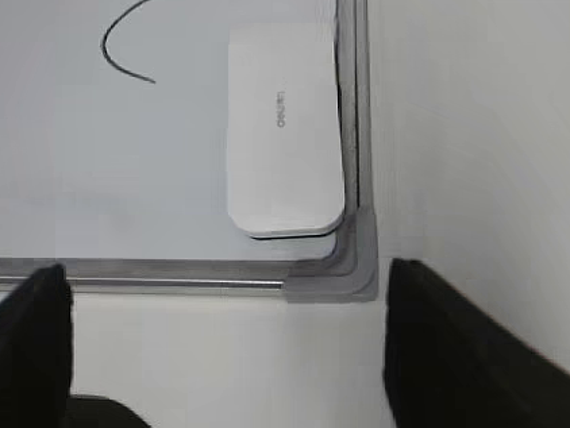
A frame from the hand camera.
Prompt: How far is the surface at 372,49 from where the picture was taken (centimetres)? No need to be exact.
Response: 41

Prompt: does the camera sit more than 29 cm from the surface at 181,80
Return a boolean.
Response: true

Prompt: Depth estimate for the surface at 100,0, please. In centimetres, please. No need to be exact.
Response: 45

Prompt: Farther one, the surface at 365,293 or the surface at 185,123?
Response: surface at 185,123

